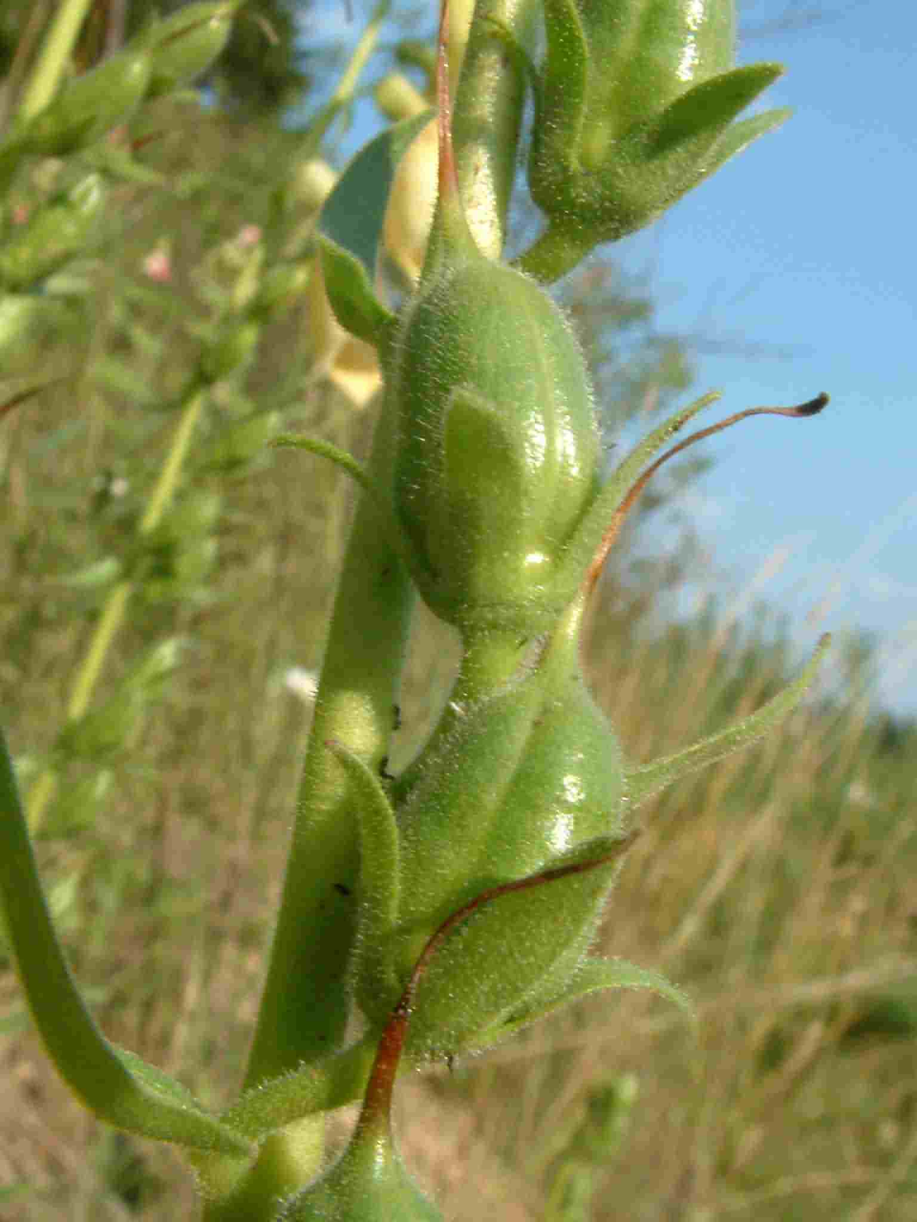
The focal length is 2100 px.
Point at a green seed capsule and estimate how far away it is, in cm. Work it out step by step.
Position in the image: (498, 840)
Endpoints: (439, 1052), (571, 616)
Apparent size = sqrt((571 - 439)^2 + (1052 - 616)^2) = 456 px
Actual size: about 2.0 cm
Depth = focal length * actual size / apparent size = 2100 * 2.0 / 456 = 9.2 cm
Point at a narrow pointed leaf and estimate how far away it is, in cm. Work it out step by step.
Position in the image: (374, 870)
Endpoints: (357, 755), (394, 1002)
Apparent size = sqrt((394 - 357)^2 + (1002 - 755)^2) = 250 px
Actual size: about 1.1 cm
Depth = focal length * actual size / apparent size = 2100 * 1.1 / 250 = 9.2 cm
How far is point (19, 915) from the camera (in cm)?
8.7
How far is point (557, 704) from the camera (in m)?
0.094
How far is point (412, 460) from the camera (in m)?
0.097
